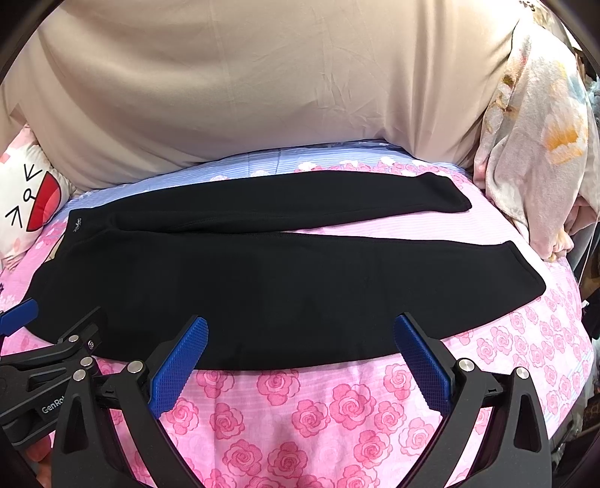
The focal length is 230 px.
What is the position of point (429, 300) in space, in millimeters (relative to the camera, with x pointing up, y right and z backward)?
(-51, 134, -214)

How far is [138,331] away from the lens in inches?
7.11

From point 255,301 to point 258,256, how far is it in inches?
2.24

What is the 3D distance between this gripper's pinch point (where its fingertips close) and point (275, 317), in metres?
0.074

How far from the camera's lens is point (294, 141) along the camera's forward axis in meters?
0.489

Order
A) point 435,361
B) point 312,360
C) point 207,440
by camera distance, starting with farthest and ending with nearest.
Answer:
point 312,360, point 207,440, point 435,361

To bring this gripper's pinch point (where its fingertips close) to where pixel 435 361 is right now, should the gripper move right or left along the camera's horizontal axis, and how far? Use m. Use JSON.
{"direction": "right", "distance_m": 0.049}

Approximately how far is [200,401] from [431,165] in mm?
640

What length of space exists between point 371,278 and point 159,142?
507 millimetres

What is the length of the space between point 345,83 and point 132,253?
0.478 metres

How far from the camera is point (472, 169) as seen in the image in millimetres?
511

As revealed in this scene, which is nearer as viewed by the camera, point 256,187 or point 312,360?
point 312,360

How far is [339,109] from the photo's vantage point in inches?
16.65

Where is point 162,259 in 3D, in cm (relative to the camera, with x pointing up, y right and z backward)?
(-0.9, -16.3, -24.1)

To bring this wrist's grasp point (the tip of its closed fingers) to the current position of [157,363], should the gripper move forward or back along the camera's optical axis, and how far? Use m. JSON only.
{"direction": "back", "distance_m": 0.062}

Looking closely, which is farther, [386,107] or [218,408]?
[386,107]

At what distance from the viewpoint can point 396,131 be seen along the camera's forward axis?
492 mm

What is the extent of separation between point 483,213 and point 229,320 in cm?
46.7

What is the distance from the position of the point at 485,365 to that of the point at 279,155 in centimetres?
54.1

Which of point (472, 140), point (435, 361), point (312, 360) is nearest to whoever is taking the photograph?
point (435, 361)

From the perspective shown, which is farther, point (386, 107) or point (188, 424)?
point (386, 107)

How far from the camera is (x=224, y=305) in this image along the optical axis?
0.668ft

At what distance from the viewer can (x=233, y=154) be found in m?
0.495

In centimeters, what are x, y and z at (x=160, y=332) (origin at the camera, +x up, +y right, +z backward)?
(-7.6, -13.4, -18.3)

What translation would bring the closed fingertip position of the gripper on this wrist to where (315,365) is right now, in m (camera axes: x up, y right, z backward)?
(-0.053, 0.010, -0.040)

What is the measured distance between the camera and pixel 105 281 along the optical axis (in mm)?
215

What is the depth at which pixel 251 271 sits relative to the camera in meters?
0.232
